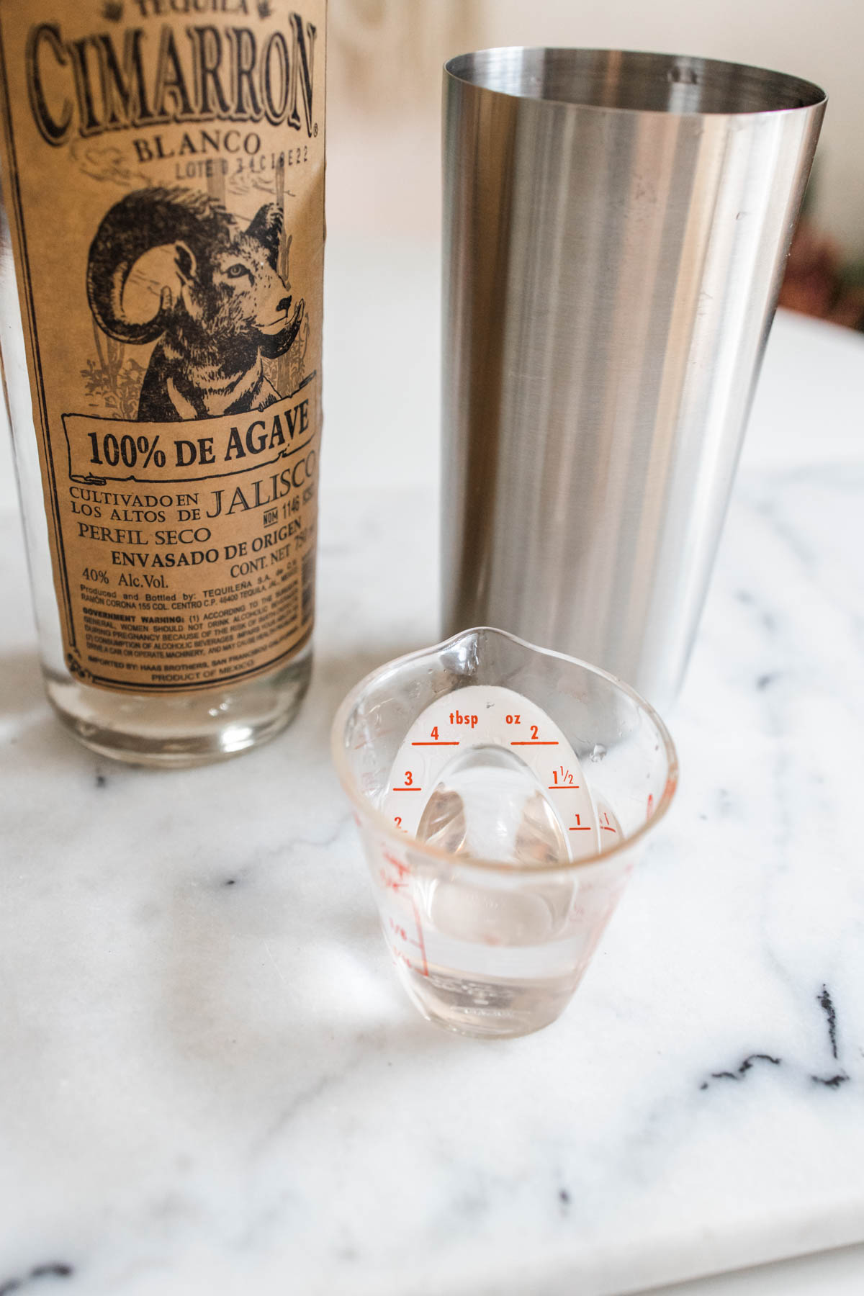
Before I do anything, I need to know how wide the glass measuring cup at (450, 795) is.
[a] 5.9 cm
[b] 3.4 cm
[a] 5.9 cm
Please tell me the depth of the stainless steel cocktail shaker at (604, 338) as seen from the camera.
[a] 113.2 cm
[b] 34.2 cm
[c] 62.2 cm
[b] 34.2 cm
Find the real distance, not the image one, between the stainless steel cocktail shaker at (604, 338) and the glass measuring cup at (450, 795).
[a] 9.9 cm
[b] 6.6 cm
[a] 9.9 cm
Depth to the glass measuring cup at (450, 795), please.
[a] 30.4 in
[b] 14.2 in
[b] 14.2 in
